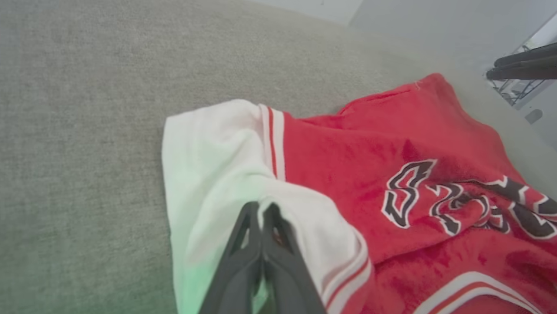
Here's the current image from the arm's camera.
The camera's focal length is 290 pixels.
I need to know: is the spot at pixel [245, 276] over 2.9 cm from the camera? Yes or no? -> yes
